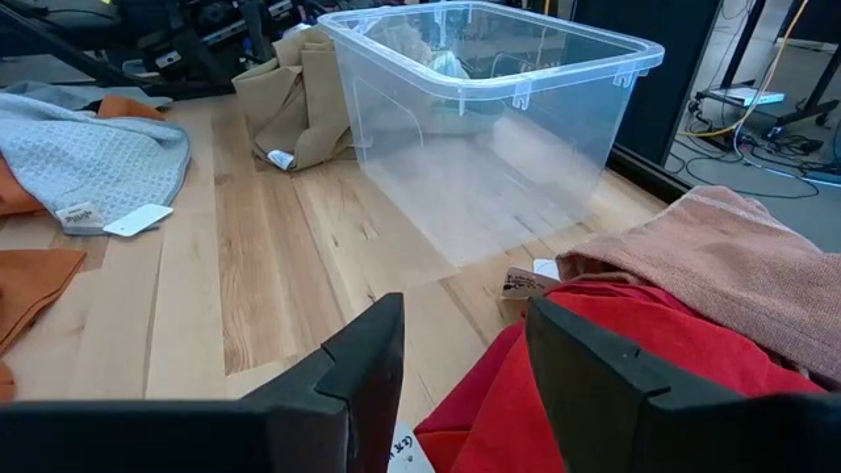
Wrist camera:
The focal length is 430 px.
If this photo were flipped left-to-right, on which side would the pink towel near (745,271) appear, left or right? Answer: left
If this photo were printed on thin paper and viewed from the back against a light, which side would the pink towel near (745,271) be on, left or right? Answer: left
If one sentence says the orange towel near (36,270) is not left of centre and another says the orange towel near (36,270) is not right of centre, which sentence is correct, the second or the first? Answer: the second
